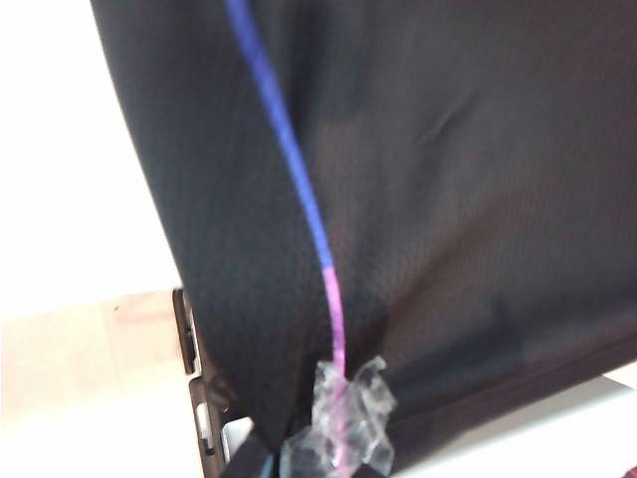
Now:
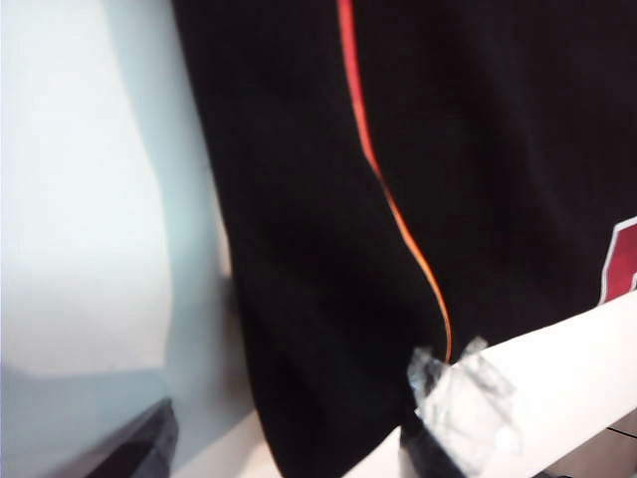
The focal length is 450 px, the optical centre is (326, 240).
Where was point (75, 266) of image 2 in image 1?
out of view
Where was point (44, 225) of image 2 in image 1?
out of view
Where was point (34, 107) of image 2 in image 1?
out of view
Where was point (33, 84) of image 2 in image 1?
out of view
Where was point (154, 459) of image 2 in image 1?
on the gripper
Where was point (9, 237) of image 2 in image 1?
out of view
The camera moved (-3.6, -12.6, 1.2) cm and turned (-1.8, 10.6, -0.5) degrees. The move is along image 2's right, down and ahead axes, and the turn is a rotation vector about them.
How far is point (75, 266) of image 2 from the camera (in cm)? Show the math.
Same point in image 1: out of view, so can't triangulate
Estimated depth ~ 8.5 cm
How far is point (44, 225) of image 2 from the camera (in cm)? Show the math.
Same point in image 1: out of view, so can't triangulate
Estimated depth ~ 8.1 cm
